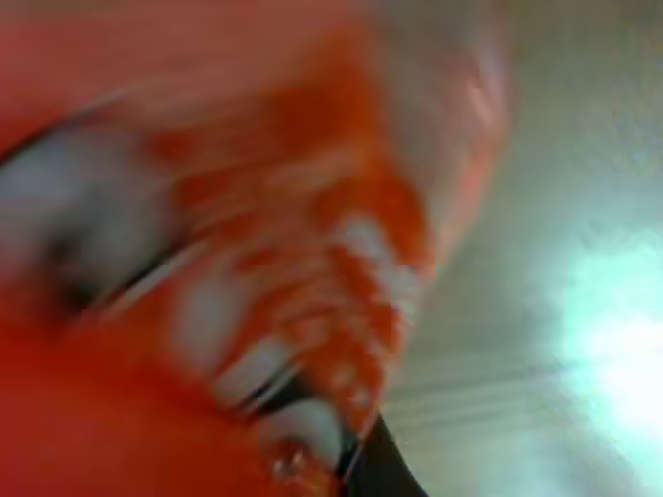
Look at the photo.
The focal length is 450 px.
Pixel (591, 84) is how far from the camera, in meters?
0.17 m
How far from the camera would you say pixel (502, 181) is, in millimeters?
176 mm
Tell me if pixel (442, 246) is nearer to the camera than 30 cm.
Yep
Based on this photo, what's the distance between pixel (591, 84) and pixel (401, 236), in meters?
0.09 m
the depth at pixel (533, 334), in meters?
0.20 m
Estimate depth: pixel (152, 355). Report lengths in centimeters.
18 cm
